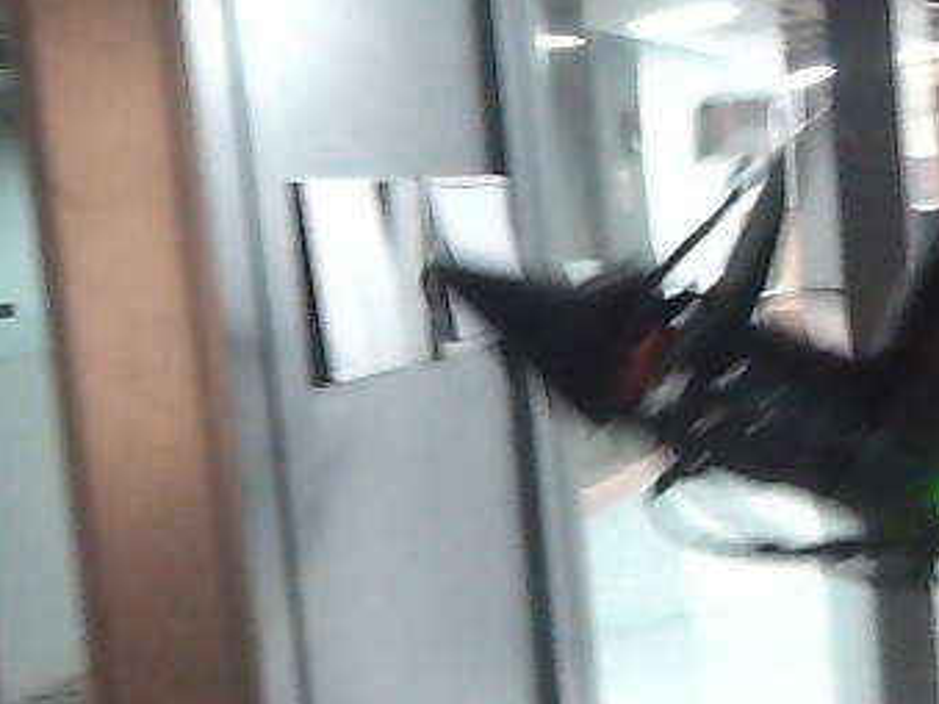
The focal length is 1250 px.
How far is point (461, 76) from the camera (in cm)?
72.2
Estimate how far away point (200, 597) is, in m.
0.528
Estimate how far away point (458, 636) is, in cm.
66.8
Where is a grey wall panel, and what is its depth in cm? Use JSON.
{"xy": [372, 580], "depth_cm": 60.0}
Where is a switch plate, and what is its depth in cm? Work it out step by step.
Position in the image: (400, 270)
Edges: (353, 180), (382, 371)
Size in pixels = √((382 - 353)² + (371 - 180)²) = 193 px
Physical size ≈ 9.5 cm
Distance from the camera = focal length × physical size / size in pixels = 1250 × 9.5 / 193 = 61.5 cm
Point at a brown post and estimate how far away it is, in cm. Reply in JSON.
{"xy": [95, 220], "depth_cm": 53.6}
